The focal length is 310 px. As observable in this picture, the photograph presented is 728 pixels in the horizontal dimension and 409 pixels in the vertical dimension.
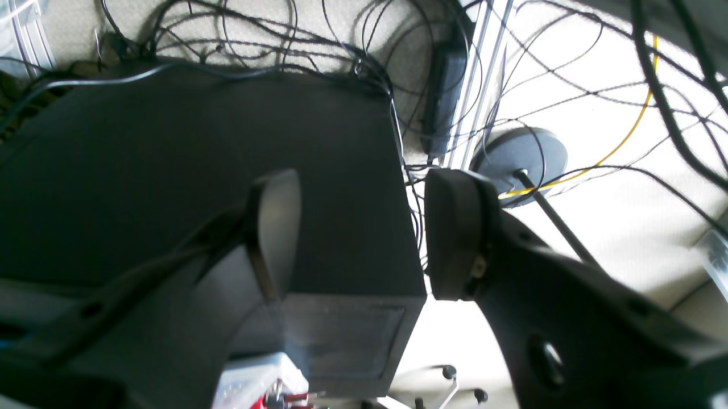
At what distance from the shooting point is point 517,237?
7.7 centimetres

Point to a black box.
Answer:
(172,160)
